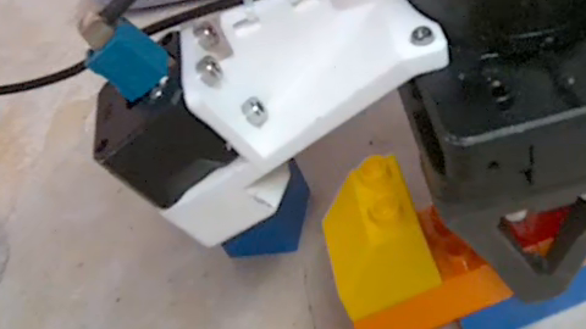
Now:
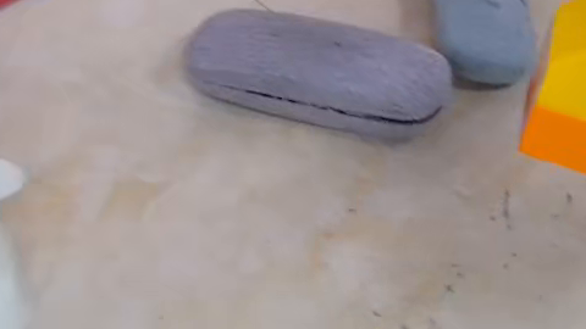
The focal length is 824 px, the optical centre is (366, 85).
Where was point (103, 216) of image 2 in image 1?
[49, 140]
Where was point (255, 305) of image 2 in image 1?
hidden
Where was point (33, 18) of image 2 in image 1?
out of view
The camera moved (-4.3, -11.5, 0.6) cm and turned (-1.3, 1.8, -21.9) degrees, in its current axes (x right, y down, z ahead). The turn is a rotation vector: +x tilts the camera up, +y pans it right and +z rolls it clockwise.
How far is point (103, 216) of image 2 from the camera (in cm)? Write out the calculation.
Same point in image 1: (49, 140)
Lens distortion: small, but non-square pixels can throw off triangulation
Depth by eye ≈ 43.4 cm
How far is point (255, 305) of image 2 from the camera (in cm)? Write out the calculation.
Same point in image 1: hidden, so can't triangulate
Depth by eye ≈ 39.7 cm
